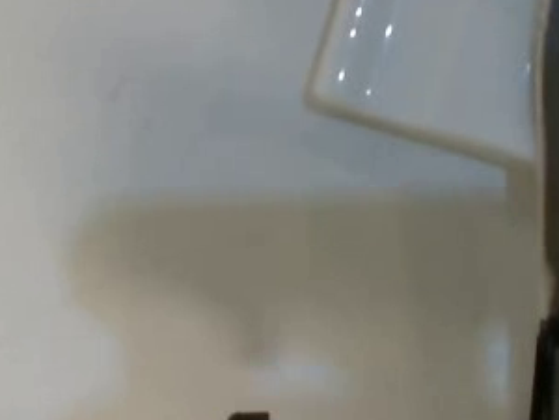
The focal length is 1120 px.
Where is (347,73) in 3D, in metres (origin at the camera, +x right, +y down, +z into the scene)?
(0.013, -0.026, 0.217)

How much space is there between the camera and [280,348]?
0.232m

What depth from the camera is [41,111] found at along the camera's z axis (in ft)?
0.804

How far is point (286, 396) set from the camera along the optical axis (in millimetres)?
231

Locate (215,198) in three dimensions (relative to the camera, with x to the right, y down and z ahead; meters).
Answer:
(-0.013, -0.002, 0.236)

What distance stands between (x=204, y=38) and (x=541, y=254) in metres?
0.082

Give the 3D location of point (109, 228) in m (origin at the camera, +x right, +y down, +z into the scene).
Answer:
(-0.036, 0.004, 0.241)

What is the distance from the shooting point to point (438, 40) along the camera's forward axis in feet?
0.698

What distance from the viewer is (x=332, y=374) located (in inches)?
9.02

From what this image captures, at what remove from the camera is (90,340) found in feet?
0.793

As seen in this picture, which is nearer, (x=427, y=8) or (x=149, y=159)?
(x=427, y=8)

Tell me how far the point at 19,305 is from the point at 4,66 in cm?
5.2

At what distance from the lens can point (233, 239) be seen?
0.770 ft

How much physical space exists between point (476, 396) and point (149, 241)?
0.075m

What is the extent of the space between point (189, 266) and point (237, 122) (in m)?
0.032

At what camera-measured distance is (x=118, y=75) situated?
0.791ft

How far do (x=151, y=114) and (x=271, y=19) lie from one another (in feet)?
0.106

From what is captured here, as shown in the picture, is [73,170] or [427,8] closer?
[427,8]

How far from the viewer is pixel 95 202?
0.794 ft

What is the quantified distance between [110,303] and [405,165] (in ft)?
0.227

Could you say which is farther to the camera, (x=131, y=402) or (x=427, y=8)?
(x=131, y=402)
